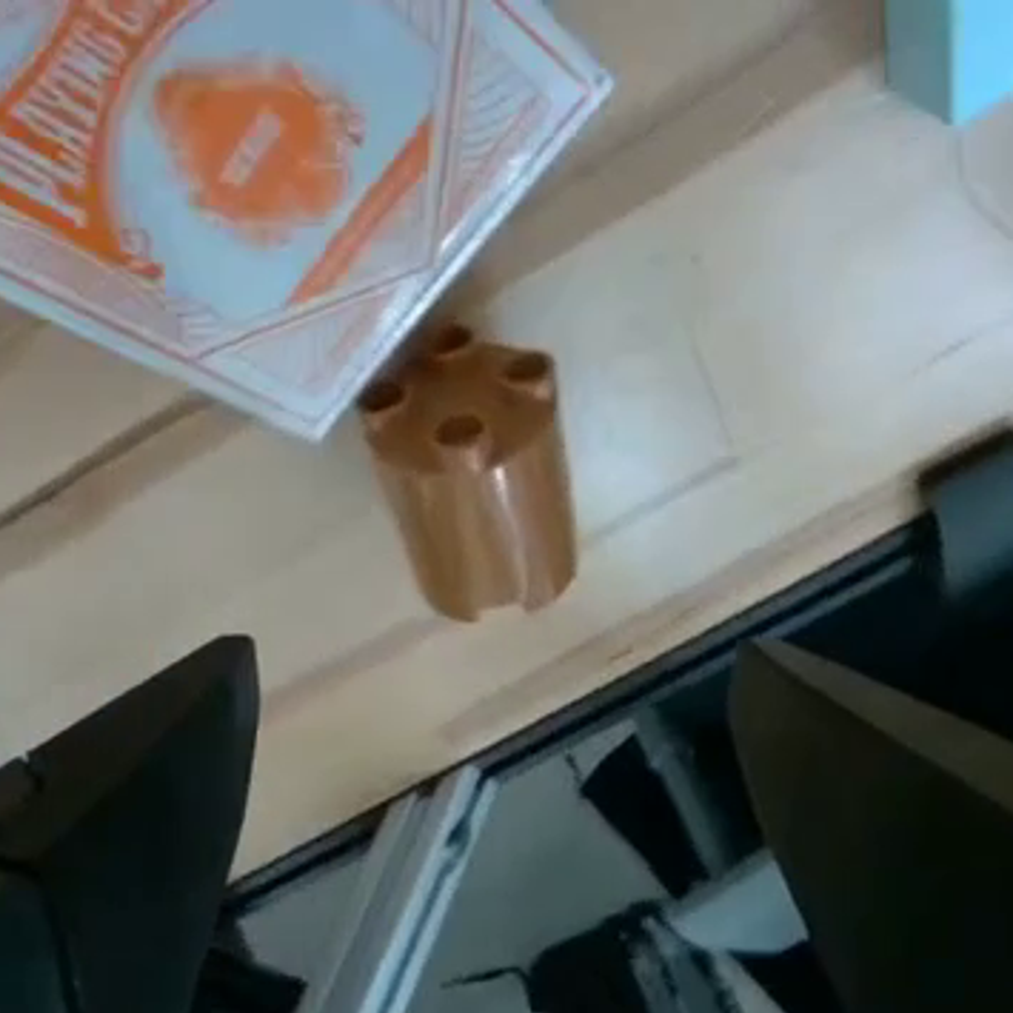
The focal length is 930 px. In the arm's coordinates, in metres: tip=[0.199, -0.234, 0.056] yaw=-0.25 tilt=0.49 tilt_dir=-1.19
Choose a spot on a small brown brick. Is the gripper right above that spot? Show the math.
Small brown brick: at (466, 515)
Going straight down, the gripper lands at: (394, 447)
Gap right in the image ≈ 0.009 m
Gap up in the image ≈ -0.010 m
Image right, in the arm's axes = (cos(yaw), sin(yaw)) = (cos(-0.25), sin(-0.25)) = (0.969, -0.247)
Image up, in the arm's axes = (-sin(yaw), cos(yaw)) = (0.247, 0.969)
Move = gap right × image right + gap up × image up = 0.009 × (0.969, -0.247) + (-0.010) × (0.247, 0.969) = (0.006, -0.012) m
Target = tip + move = (0.199, -0.234) + (0.006, -0.012) = (0.205, -0.246) m
Distance to move = √(0.006² + (-0.012)²) = 0.013 m
Lined up (within 0.02 m)? 0.013 < 0.02, so yes
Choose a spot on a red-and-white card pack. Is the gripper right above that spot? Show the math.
Red-and-white card pack: at (107, 175)
Going straight down, the gripper lands at: (394, 447)
Gap right in the image ≈ -0.033 m
Gap up in the image ≈ 0.046 m
Image right, in the arm's axes = (cos(yaw), sin(yaw)) = (cos(-0.25), sin(-0.25)) = (0.969, -0.247)
Image up, in the arm's axes = (-sin(yaw), cos(yaw)) = (0.247, 0.969)
Move = gap right × image right + gap up × image up = -0.033 × (0.969, -0.247) + 0.046 × (0.247, 0.969) = (-0.021, 0.053) m
Target = tip + move = (0.199, -0.234) + (-0.021, 0.053) = (0.178, -0.181) m
Distance to move = √((-0.021)² + 0.053²) = 0.057 m
Lined up (within 0.02 m)? 0.057 ≥ 0.02, so no
